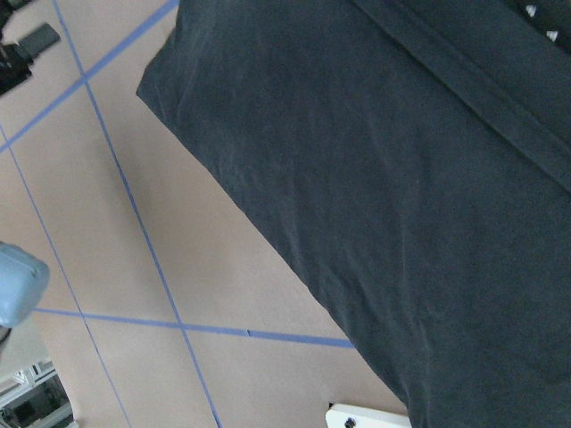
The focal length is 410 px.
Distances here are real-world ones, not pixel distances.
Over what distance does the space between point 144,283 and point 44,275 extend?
0.219 meters

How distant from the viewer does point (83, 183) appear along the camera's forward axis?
708mm

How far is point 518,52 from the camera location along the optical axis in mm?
259

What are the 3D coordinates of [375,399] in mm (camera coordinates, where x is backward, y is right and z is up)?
(-447, 96, -202)

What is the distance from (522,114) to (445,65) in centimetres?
6.1

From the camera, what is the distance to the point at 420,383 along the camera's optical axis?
0.385 metres

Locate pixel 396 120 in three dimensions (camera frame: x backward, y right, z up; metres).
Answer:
(-0.323, 0.086, 0.072)

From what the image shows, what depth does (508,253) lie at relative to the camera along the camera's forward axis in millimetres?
306

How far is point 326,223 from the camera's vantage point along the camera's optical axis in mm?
400

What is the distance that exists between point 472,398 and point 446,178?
0.622 ft

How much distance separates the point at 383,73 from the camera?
0.317m

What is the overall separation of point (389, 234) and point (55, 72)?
22.78 inches

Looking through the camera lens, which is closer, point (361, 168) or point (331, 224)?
point (361, 168)

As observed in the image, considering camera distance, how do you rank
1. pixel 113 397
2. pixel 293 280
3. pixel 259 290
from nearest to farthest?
pixel 293 280 < pixel 259 290 < pixel 113 397

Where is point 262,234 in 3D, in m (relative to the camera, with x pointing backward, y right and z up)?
(-0.459, -0.027, -0.024)

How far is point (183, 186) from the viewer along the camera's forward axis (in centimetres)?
53.4

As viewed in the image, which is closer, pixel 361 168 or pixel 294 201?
pixel 361 168

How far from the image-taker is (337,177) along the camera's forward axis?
375 mm

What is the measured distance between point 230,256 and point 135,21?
0.991ft

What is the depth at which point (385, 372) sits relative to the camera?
0.410m

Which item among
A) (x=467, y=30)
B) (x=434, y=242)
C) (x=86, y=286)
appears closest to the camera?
(x=467, y=30)

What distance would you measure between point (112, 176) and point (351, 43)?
454 millimetres
